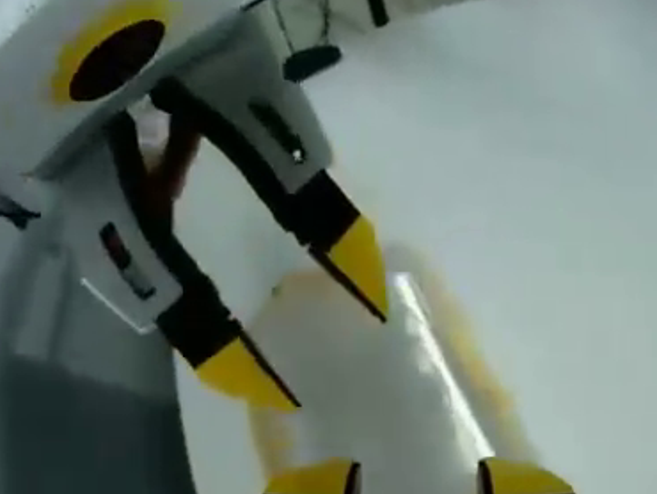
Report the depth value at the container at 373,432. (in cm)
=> It's roughly 21.9 centimeters from the lens.
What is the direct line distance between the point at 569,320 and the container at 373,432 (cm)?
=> I'd say 14.9 centimeters.
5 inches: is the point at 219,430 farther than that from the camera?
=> Yes
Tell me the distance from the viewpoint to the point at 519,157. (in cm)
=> 30.2 centimeters or so.
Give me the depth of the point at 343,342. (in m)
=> Approximately 0.265 meters.
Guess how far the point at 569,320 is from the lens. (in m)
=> It's about 0.206 meters away.
